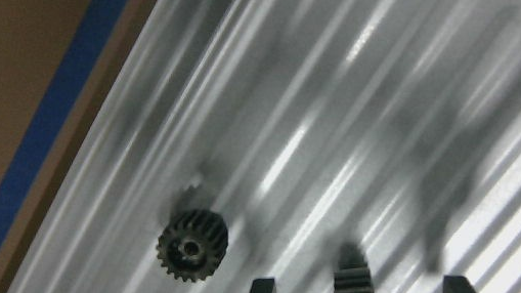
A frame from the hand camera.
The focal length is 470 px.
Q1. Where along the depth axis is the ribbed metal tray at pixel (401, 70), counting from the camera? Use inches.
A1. 5.7 inches.

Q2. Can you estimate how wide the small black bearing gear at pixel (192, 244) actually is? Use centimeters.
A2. 2.1 centimeters.

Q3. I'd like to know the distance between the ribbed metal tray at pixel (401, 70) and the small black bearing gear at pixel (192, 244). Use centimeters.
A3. 8.8 centimeters.

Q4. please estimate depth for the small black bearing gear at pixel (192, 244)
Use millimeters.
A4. 155 millimeters.

